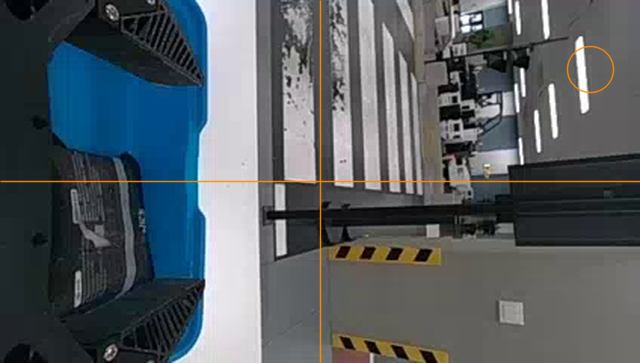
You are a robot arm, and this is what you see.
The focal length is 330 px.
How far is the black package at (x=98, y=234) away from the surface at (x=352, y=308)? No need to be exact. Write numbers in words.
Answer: Two hundred thirty-three centimetres.
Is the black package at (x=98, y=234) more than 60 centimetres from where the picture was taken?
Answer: Nope.
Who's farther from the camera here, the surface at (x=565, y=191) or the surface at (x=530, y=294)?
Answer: The surface at (x=530, y=294).
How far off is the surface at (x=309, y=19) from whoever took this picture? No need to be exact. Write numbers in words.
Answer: Two hundred forty-one centimetres.
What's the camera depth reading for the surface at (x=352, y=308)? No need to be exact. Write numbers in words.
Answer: Two hundred thirty-six centimetres.
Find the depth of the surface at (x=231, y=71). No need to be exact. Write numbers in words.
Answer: Forty-six centimetres.
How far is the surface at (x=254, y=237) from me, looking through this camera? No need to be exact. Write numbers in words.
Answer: Forty-eight centimetres.
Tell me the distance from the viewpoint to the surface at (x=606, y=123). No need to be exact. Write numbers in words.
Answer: Three hundred ninety-two centimetres.
